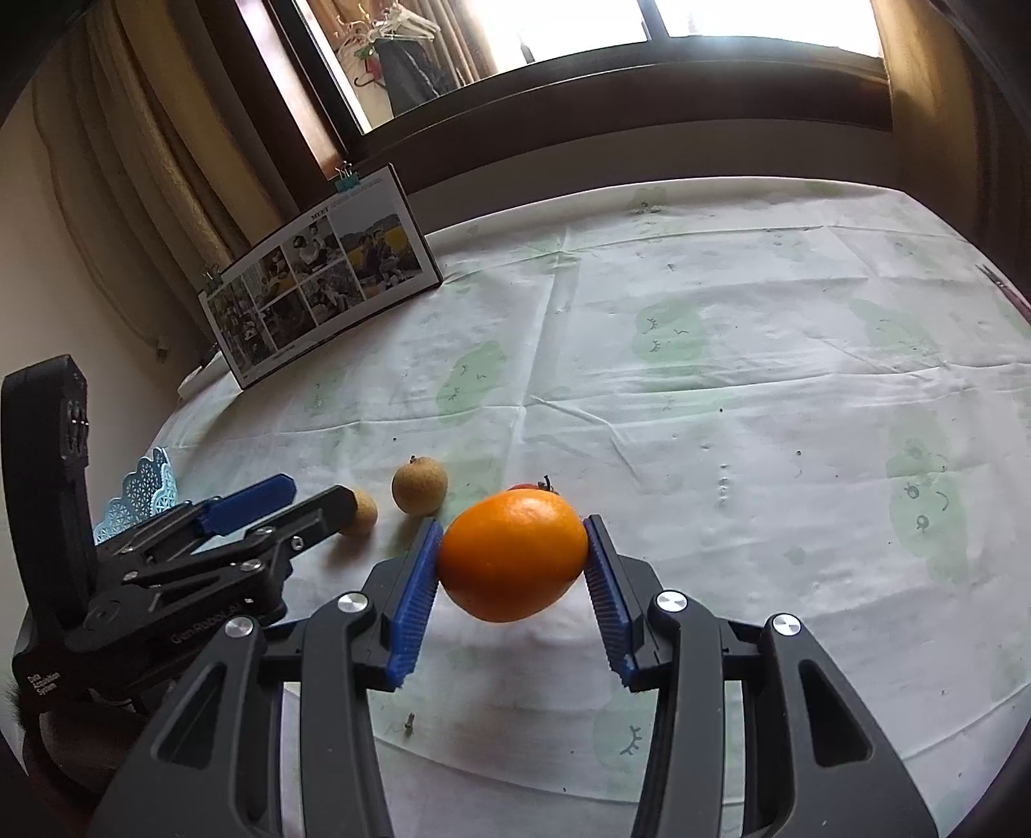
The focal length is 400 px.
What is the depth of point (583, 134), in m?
0.54
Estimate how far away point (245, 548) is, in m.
0.11
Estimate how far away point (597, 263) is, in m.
0.30
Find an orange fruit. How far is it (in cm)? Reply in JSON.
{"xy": [511, 554], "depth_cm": 9.9}
